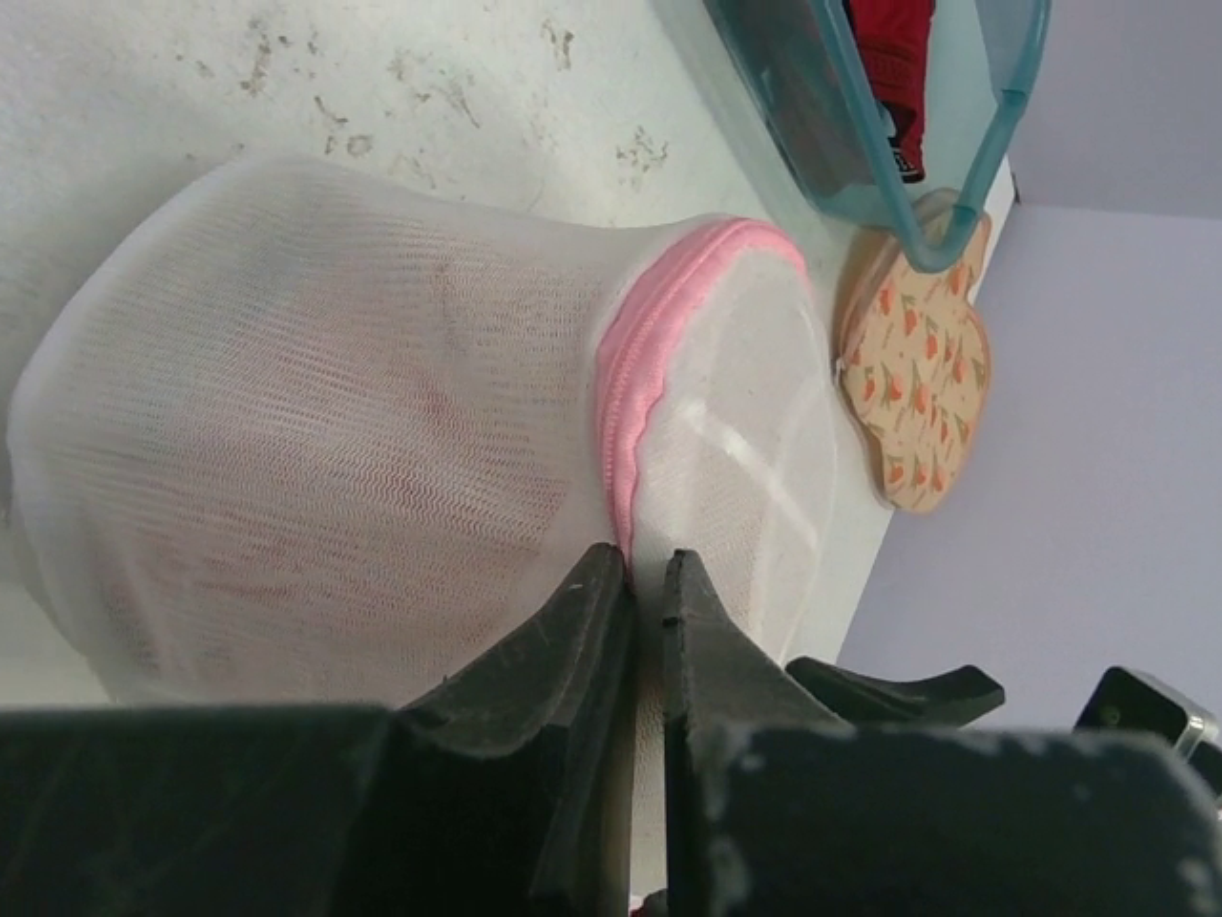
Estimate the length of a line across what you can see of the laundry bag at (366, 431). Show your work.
True size ~ 18.3 cm
Edges: (10, 429), (837, 435)
Size in the image = sqrt((837 - 10)**2 + (435 - 429)**2) = 827 px
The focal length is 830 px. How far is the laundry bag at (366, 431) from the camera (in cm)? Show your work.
Depth = focal length * true size / size in the image = 830 * 18.3 / 827 = 18.4 cm
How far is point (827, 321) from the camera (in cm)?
60.0
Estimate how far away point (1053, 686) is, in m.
0.741
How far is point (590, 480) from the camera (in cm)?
14.6
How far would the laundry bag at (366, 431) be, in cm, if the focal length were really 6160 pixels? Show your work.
Depth = focal length * true size / size in the image = 6160 * 18.3 / 827 = 136.3 cm
